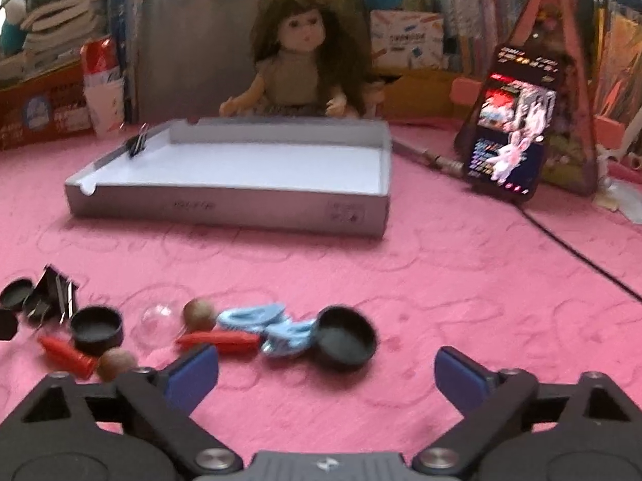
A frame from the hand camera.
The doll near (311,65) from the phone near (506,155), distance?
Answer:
0.306 m
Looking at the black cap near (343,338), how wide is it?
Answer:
0.033 m
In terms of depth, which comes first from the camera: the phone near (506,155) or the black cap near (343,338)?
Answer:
the black cap
